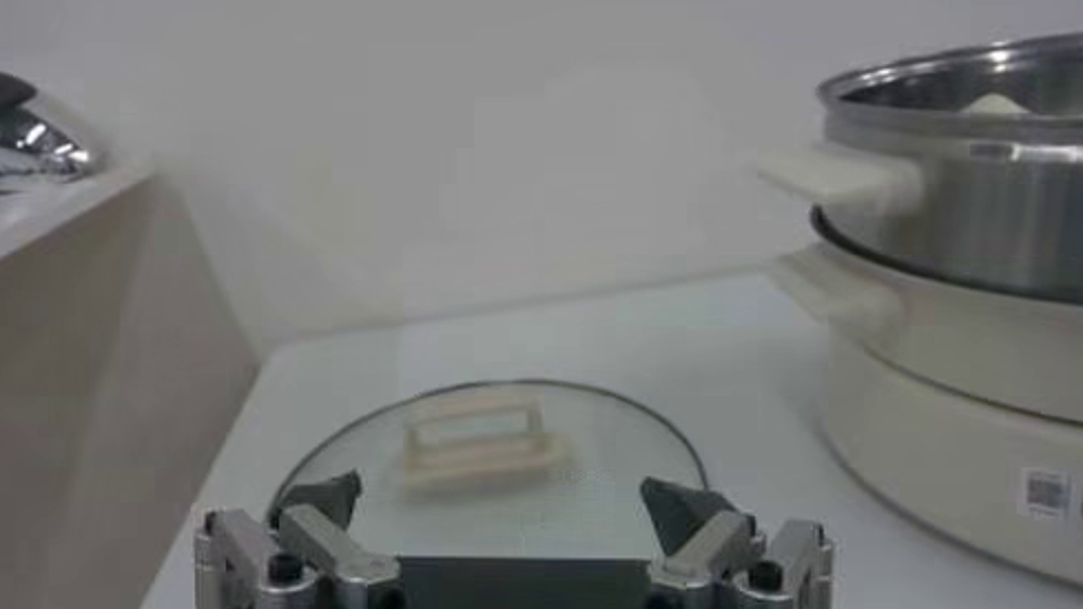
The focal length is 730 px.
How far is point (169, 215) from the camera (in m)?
0.711
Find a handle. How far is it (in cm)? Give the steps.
Pixel: (836, 176)
Endpoints: (754, 162), (922, 190)
Size in pixels = √((922 − 754)² + (190 − 162)²) = 170 px
Real size ≈ 8.4 cm
Distance = focal length × real size ÷ size in pixels = 730 × 8.4 ÷ 170 = 36.1 cm
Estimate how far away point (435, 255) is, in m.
0.730
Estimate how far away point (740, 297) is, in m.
0.680
